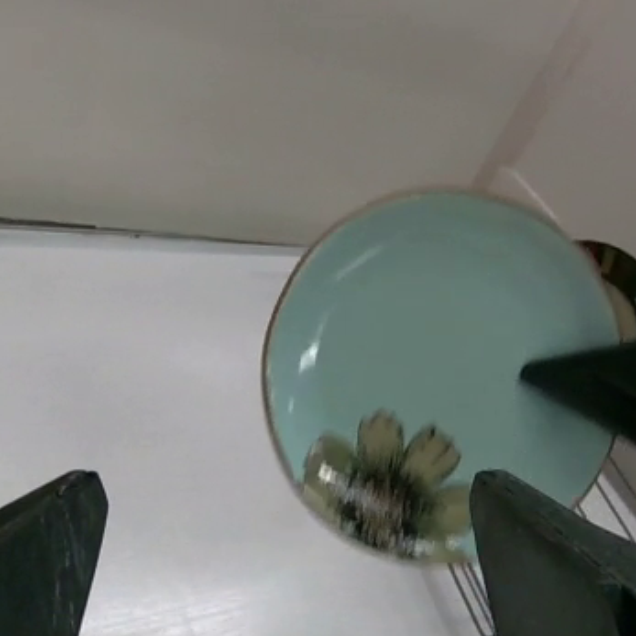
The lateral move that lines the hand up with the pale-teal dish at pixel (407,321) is 5.5cm right.
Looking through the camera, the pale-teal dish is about 36.8cm away.
